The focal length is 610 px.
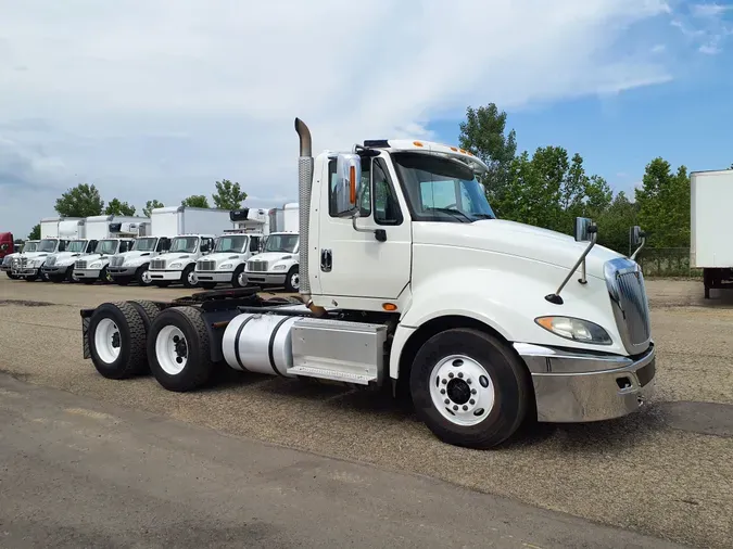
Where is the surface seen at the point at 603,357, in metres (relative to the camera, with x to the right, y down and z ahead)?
(1.79, 0.63, 4.63)

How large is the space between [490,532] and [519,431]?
1956 mm

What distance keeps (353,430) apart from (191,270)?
20761mm

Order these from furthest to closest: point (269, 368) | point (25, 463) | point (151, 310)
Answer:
point (151, 310) → point (269, 368) → point (25, 463)

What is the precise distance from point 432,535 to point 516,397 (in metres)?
1.50

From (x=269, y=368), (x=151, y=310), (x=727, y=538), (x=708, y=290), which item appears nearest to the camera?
(x=727, y=538)

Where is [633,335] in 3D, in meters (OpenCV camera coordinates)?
(2.12, 0.49, 4.88)

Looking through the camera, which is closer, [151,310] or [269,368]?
[269,368]

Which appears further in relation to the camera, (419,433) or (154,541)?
(419,433)

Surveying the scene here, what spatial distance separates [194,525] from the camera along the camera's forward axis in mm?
3748

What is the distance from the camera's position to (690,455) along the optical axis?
4.83m

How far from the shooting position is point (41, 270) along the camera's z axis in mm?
31234

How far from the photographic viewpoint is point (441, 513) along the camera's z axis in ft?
12.7

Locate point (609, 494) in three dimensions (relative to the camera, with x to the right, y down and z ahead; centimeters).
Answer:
(165, 149, 415)

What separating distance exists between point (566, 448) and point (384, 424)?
165 cm

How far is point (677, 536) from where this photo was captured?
140 inches

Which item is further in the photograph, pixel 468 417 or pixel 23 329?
pixel 23 329

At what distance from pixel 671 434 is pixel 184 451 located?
13.7 feet

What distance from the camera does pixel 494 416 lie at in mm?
4844

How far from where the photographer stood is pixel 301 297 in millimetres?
6645

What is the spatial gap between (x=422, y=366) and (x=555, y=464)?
1.28 m

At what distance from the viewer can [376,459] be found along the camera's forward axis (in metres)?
4.89

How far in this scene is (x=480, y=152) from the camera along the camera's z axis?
4347cm
